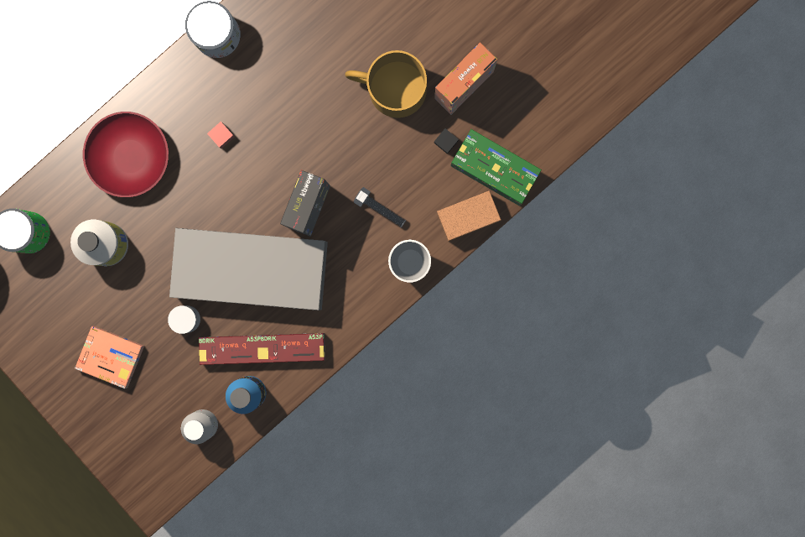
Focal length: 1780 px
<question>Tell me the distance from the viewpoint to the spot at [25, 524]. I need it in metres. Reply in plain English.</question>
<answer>From the viewpoint of this photo, the spot at [25, 524] is 2.96 m away.</answer>
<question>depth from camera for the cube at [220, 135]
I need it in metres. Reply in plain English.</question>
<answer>The cube at [220, 135] is at a depth of 2.80 m.</answer>
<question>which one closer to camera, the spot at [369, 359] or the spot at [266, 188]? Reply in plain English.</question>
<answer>Comparing the spot at [369, 359] with the spot at [266, 188], the nearer to the camera is the spot at [266, 188].</answer>
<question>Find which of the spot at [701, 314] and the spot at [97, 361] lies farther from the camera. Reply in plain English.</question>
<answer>Between the spot at [701, 314] and the spot at [97, 361], the one lying at greater depth is the spot at [701, 314].</answer>
